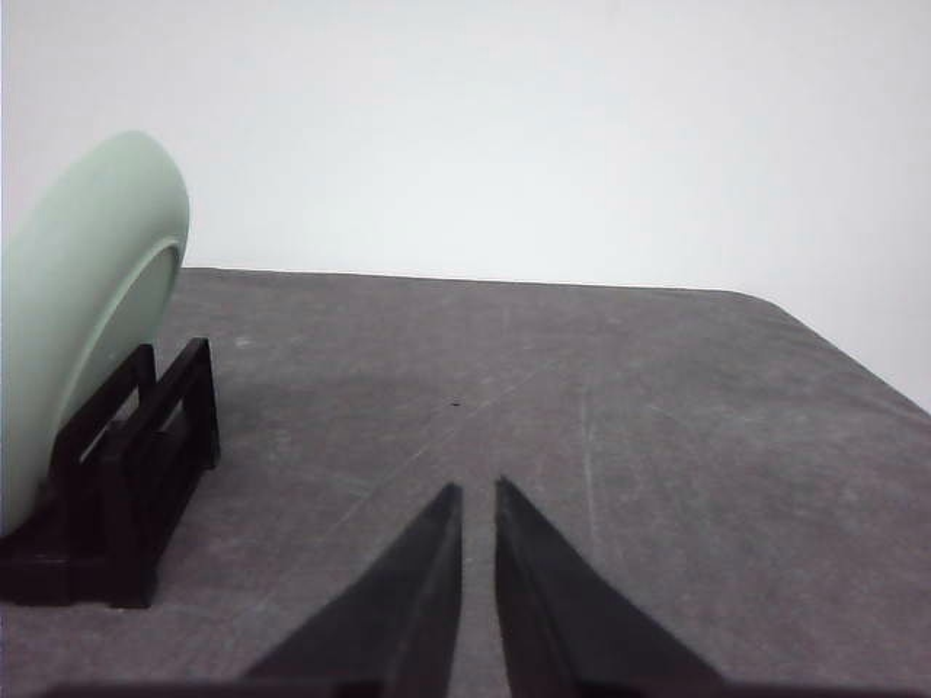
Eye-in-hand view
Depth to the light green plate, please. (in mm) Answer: 236mm
